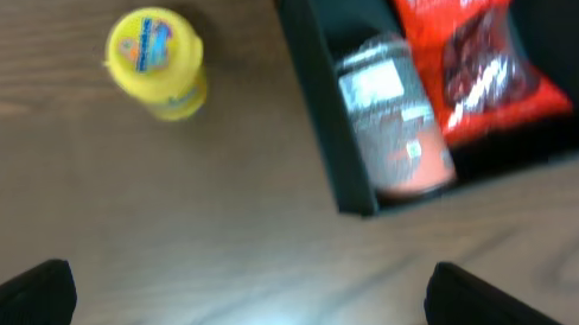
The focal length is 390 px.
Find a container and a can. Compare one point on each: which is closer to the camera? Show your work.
Container: pixel (315, 99), depth ≈ 29.7 cm
Can: pixel (394, 122), depth ≈ 25.2 cm
Comparison: 25.2 < 29.7
Answer: can
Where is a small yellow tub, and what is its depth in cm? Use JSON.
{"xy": [156, 63], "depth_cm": 23.1}
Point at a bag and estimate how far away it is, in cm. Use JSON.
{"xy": [472, 33], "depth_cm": 27.9}
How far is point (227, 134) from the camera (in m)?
0.316
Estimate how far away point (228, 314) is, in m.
0.298
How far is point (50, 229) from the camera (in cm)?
30.3
